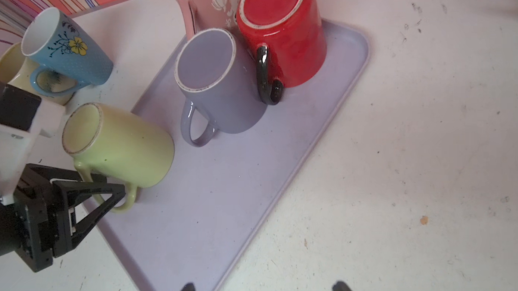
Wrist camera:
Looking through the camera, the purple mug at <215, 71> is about 25.0 centimetres away.
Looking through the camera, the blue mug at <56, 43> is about 36.7 centimetres away.
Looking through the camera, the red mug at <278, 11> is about 24.2 centimetres away.
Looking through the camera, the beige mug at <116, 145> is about 27.8 centimetres away.
